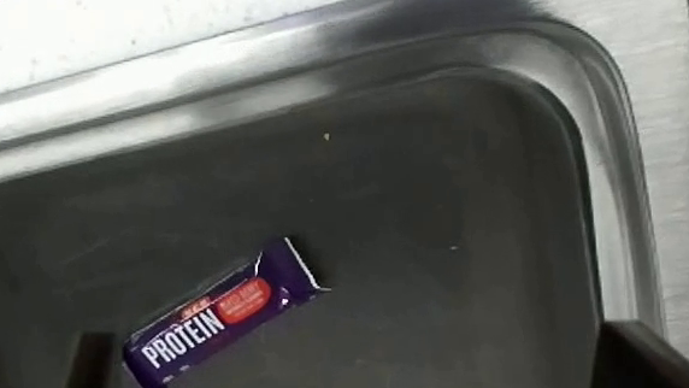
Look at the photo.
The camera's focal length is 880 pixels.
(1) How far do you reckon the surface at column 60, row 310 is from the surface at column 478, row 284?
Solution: 10.6 inches.
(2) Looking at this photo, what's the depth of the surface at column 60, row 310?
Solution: 22.2 inches.
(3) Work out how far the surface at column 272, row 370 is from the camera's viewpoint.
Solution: 23.0 inches.
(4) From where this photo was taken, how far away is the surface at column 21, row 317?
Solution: 22.0 inches.
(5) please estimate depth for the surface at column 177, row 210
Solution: 21.3 inches.
